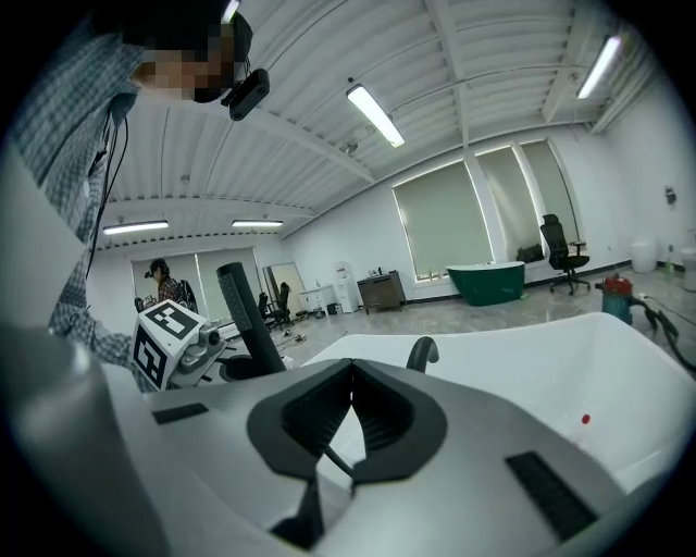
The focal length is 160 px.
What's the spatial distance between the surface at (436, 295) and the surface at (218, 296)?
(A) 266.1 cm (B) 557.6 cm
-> (B) 557.6 cm
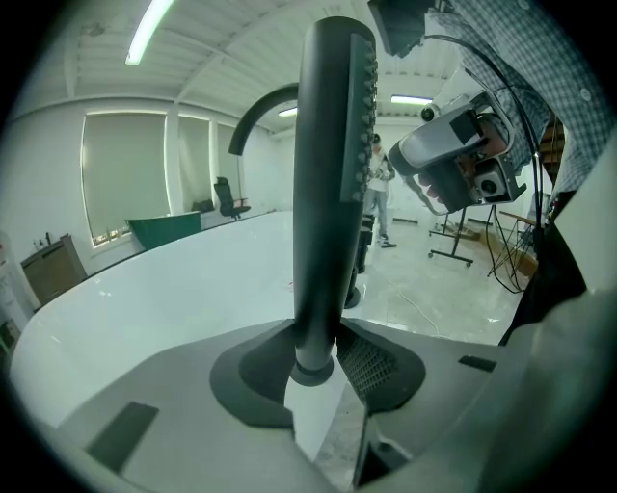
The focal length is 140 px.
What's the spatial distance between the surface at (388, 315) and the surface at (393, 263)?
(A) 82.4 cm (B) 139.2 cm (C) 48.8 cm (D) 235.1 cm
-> (A) 82.4 cm
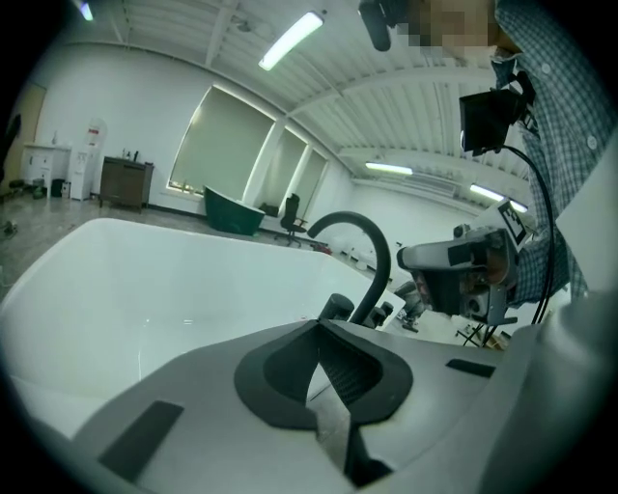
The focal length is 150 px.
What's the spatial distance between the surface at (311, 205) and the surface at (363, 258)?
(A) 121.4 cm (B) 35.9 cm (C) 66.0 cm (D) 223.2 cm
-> (D) 223.2 cm
